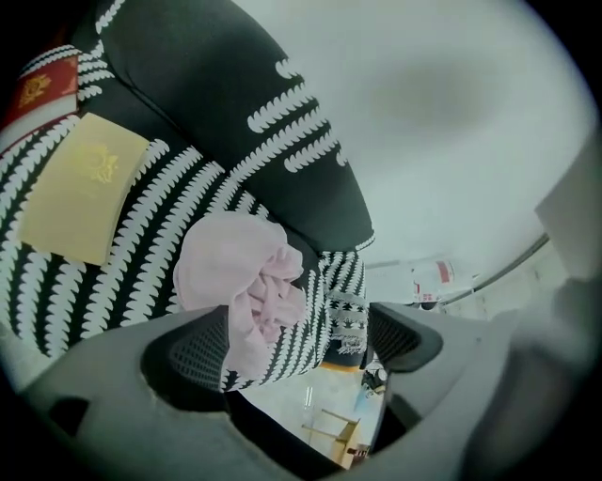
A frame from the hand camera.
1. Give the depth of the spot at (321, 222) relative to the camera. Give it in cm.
Around 54.9 cm.
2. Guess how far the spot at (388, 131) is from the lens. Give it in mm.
Roughly 313 mm from the viewpoint.
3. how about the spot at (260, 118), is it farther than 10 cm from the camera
Yes.
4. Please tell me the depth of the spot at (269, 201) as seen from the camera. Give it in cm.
The depth is 45.7 cm.
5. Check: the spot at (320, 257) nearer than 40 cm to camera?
No.
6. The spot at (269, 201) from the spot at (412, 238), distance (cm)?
About 81.8 cm apart.
